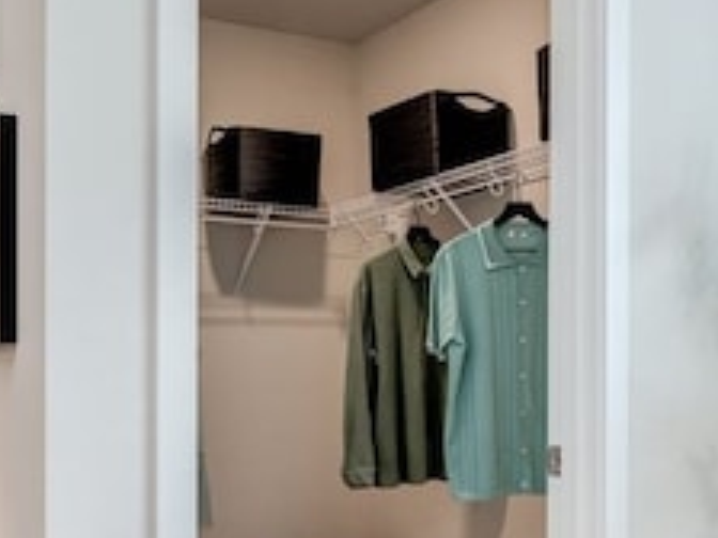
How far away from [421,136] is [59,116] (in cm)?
190

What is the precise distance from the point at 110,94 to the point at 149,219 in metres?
0.18

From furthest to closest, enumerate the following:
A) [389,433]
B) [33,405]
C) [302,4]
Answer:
1. [302,4]
2. [389,433]
3. [33,405]

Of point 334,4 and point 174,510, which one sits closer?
point 174,510

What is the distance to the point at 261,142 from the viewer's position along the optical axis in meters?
3.26

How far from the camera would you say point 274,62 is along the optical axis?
3693mm

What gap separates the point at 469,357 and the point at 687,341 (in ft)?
2.57

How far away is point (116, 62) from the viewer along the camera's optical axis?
1.30 metres

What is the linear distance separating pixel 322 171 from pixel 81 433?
8.61 ft

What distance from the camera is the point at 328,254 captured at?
3689mm

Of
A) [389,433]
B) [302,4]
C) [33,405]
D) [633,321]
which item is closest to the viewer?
[33,405]

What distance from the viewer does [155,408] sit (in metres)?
1.26

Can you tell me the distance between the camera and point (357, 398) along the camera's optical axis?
2912mm

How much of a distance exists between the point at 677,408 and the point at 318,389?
2.02 m

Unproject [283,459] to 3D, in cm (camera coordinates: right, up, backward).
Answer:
(-30, -75, -354)

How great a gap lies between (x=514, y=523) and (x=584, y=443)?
1432mm

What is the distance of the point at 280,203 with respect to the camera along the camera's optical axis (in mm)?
3320

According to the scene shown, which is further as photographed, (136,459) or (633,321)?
(633,321)

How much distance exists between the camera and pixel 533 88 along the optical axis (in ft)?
9.87

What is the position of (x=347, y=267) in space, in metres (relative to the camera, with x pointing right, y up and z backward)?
(-0.05, -0.01, -3.70)

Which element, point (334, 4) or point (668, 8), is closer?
point (668, 8)

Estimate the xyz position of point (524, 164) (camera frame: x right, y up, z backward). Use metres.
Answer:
(0.47, 0.29, -2.72)

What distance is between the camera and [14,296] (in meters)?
1.34
